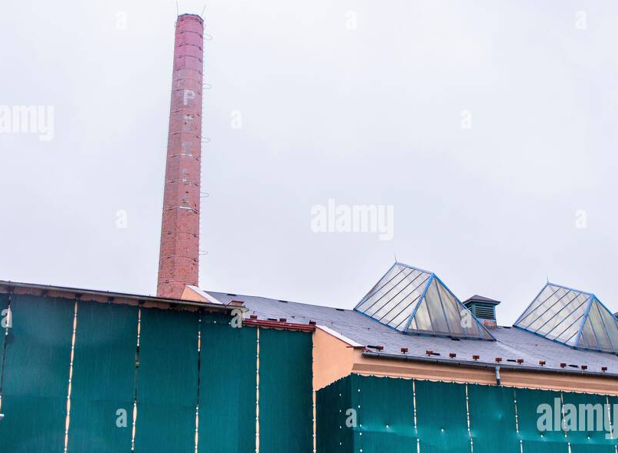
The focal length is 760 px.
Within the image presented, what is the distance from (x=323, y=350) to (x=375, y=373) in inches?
95.1

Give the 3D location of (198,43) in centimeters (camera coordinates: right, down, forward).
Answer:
(-640, -1067, 4537)

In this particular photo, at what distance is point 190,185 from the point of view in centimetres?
4157

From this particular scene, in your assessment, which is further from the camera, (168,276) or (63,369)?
(168,276)

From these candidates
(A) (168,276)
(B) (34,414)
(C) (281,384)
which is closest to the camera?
(B) (34,414)

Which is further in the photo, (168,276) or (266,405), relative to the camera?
(168,276)

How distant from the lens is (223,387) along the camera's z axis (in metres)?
25.1

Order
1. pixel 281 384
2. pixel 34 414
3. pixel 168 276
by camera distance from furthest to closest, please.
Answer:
pixel 168 276, pixel 281 384, pixel 34 414

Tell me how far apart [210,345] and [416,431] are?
24.1 ft

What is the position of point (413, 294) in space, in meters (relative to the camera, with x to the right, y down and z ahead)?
(4.52, 2.94, 32.77)

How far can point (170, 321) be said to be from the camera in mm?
25214

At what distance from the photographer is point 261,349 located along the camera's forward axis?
26306mm

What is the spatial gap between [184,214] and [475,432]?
831 inches

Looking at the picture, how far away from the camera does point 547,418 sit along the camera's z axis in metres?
26.6

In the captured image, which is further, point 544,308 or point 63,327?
point 544,308

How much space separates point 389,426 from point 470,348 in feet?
22.8

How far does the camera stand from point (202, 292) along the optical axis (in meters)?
30.5

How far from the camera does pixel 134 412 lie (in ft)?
76.9

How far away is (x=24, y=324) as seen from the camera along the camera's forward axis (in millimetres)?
22920

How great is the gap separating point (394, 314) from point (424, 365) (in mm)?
6849

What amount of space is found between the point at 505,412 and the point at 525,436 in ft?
3.49

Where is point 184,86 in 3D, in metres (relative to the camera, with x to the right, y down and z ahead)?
(-6.94, -7.88, 43.70)

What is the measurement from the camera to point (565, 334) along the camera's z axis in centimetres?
3682
